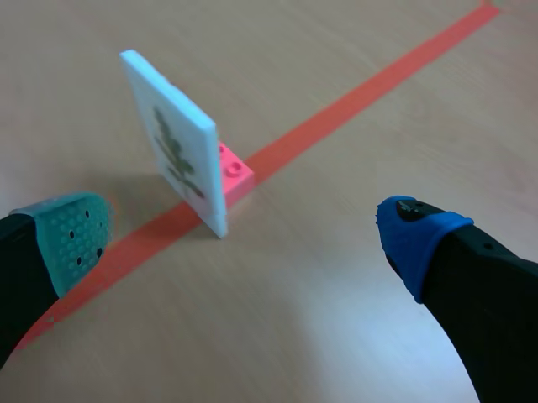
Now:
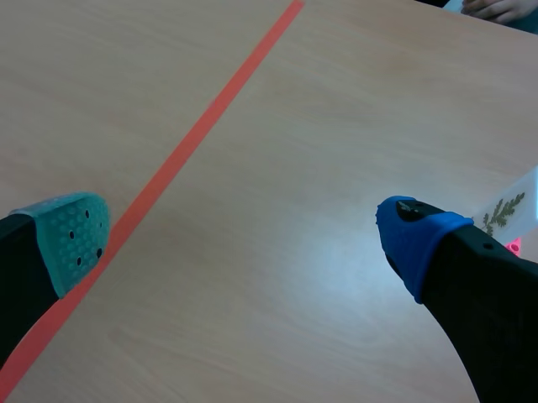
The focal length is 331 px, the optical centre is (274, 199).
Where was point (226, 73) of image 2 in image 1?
[351, 78]
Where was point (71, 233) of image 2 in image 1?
on the gripper
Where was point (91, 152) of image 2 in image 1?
[108, 131]
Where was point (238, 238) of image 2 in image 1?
[272, 383]
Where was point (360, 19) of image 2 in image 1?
out of view
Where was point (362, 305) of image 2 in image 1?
out of view
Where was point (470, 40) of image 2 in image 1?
out of view
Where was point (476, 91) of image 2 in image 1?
out of view
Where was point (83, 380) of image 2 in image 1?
out of view
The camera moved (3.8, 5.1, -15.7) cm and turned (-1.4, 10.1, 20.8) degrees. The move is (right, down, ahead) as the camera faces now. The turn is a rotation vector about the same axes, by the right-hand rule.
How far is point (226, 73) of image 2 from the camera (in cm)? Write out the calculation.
Match in image 1: (351, 78)
Lens distortion: small
Without the rotation = (351, 78) rotated by (1.4, -10.1, -20.8) degrees = (244, 62)
Shift in x = 244 - 226 = 18 px
Pixels from centre = 244 - 274 = -30 px
Depth = (focal length · move right - pixels from centre · move ahead) / shift = (331 · 3.8 - (-30) · (-15.7)) / 18 = (1257.8 - 471) / 18 = 786.8 / 18 = 43.7 cm
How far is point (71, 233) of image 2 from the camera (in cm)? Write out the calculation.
Match in image 1: it moves with the camera, so can't triangulate
Depth by eye ≈ 9.3 cm
